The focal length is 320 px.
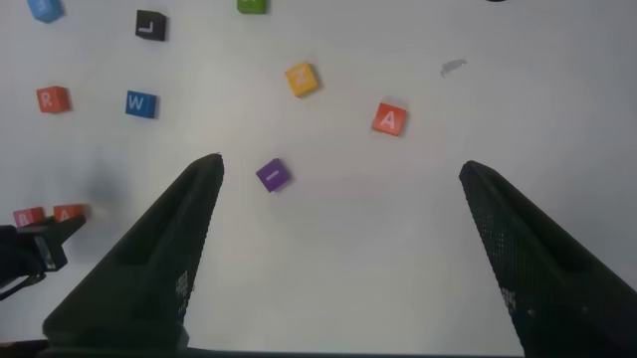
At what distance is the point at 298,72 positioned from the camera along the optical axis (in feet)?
1.190

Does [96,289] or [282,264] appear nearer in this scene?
[96,289]

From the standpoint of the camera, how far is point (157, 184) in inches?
16.62

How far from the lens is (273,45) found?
378mm

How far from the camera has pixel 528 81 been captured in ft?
1.128

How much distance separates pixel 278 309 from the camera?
41.9 cm

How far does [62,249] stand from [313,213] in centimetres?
28.6

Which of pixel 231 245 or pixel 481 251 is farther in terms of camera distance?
pixel 231 245

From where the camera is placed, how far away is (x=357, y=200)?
38.7 centimetres

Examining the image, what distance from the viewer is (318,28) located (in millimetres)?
368

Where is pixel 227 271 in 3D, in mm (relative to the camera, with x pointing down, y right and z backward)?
(117, -116, -423)

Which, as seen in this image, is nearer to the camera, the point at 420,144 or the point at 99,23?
the point at 420,144

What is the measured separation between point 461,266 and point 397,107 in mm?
199

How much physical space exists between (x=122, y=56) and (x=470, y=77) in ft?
1.381

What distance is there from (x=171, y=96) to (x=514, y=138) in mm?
407

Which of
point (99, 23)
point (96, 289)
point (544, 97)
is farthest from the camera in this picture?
point (99, 23)

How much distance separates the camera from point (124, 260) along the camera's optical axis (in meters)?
0.085

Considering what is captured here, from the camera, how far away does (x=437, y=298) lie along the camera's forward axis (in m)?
0.388

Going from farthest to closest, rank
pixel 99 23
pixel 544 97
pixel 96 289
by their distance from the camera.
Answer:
pixel 99 23
pixel 544 97
pixel 96 289

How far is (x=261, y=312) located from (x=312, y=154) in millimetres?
218

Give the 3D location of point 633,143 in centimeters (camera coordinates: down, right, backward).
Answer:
(-4.1, 33.4, -33.7)

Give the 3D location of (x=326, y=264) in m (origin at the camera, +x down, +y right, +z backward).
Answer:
(0.101, 0.013, -0.402)

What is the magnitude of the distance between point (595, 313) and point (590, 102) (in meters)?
0.374
